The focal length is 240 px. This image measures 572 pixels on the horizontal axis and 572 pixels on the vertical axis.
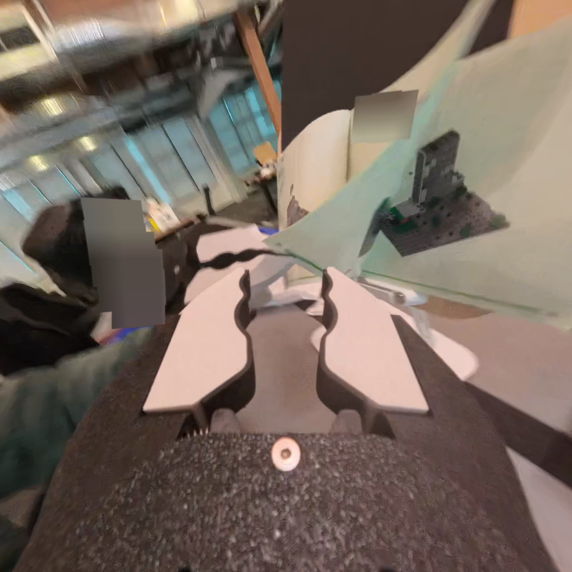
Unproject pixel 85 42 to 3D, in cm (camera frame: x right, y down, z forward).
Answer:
(-208.7, -253.4, 250.0)

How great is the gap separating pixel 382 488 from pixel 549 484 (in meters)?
0.310

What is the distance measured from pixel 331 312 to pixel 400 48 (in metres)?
0.251

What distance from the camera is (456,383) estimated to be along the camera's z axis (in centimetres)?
6.8

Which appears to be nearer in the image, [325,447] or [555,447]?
[325,447]

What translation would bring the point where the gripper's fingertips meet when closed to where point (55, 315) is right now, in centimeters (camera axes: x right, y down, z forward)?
(-125.3, 16.7, 116.2)

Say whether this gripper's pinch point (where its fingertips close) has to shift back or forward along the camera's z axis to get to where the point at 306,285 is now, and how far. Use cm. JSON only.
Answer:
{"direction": "forward", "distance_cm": 43.3}

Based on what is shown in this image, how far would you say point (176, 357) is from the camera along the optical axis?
0.246 ft

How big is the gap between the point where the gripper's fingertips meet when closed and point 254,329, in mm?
468

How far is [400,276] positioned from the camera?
23.9 cm

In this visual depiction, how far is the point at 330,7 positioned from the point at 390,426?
1.293 feet

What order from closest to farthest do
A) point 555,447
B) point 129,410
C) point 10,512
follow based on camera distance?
point 129,410
point 555,447
point 10,512

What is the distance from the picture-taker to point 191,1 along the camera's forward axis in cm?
283.0

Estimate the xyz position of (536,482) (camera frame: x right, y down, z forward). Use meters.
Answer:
(0.229, 0.179, 0.219)

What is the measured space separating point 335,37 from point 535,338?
17.46 inches

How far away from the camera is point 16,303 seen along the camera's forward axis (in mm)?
1142

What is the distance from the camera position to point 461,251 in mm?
191

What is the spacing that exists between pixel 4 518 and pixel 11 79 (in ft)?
13.167

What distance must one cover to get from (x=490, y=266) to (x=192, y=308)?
0.679ft

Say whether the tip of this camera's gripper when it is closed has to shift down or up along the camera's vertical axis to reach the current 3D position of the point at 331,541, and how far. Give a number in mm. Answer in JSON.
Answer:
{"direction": "down", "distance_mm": 50}

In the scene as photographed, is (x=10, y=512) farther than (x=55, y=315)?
No

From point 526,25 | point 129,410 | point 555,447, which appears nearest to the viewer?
point 129,410

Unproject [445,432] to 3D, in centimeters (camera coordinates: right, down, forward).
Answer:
(3.8, 3.5, 5.7)

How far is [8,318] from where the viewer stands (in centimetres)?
106.0

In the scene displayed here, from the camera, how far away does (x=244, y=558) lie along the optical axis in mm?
38

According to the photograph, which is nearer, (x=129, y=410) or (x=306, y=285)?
(x=129, y=410)

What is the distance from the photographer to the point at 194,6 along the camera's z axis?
2.853m
